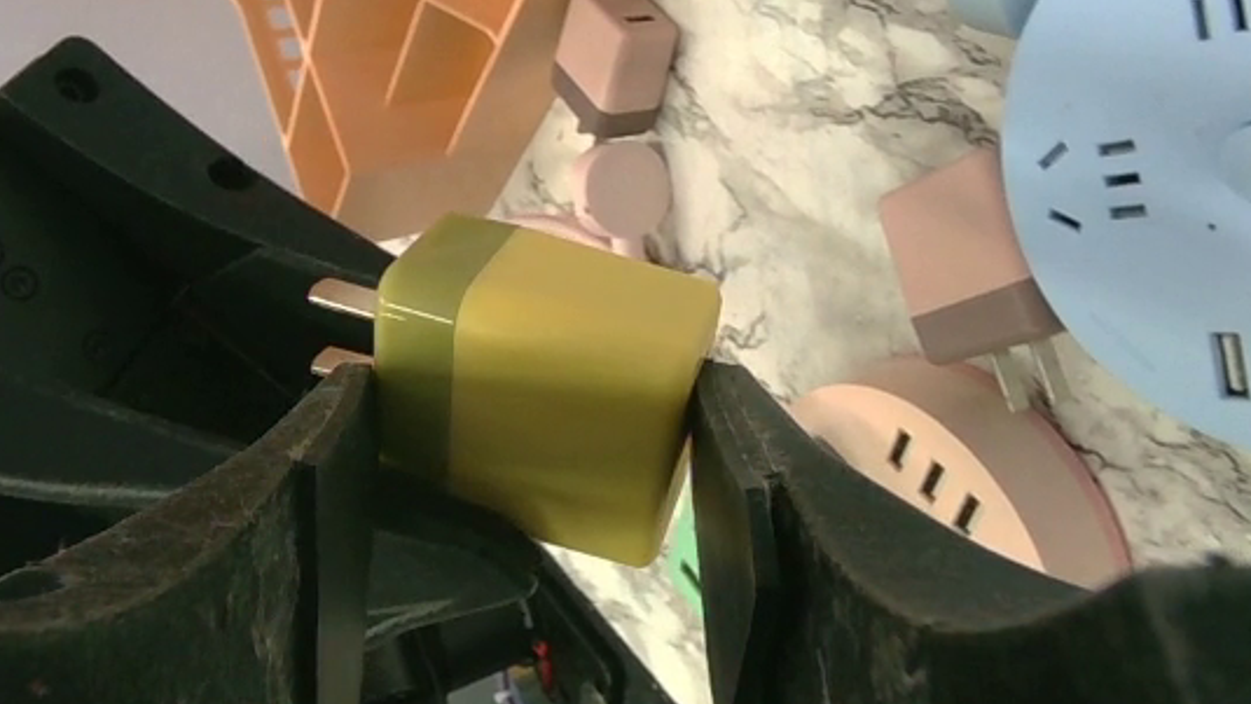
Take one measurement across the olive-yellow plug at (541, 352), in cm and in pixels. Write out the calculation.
Physical size ≈ 4.1 cm
Edge pixels: (495, 514), (574, 242)
Size in the image = √((574 − 495)² + (514 − 242)²) = 283 px
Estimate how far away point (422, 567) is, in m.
0.14
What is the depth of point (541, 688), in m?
0.60
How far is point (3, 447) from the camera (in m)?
0.15
